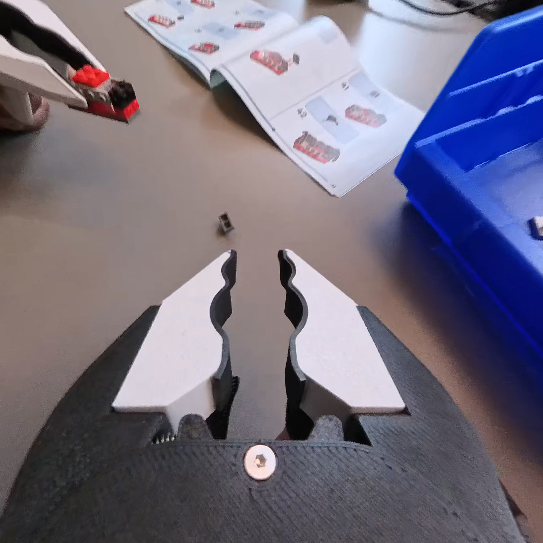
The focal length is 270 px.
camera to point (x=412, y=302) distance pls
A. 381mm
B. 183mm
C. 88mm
B
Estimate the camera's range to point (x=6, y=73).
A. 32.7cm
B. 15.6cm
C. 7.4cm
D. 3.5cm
B
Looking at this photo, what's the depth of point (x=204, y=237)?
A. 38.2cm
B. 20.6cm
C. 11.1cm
B
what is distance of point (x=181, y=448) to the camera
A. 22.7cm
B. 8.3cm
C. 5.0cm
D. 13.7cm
C
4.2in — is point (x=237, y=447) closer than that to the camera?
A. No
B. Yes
B
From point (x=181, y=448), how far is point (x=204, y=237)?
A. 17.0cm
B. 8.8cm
A
